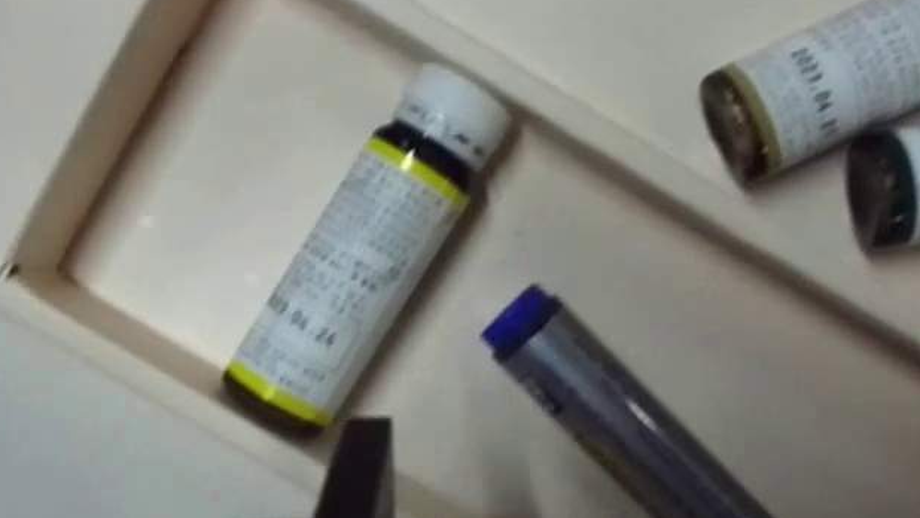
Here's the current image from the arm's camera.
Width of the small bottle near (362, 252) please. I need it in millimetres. about 23 mm
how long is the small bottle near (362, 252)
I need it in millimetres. about 77 mm
